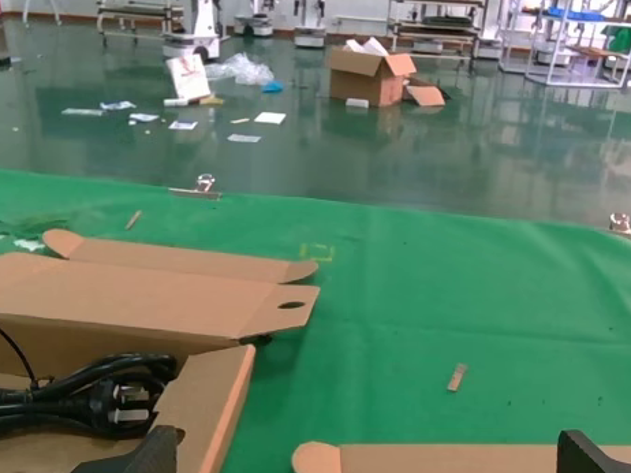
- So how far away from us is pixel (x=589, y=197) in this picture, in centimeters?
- Its depth is about 289.9 centimeters.
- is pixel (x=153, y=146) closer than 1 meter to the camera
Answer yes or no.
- No
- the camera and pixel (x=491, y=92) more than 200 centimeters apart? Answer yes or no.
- Yes
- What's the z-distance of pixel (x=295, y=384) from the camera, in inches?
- The depth is 17.1 inches.
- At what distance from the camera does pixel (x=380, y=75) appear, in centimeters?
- The camera is 397.1 centimeters from pixel (x=380, y=75).
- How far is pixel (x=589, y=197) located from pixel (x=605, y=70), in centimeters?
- Best guess: 307.0 centimeters.
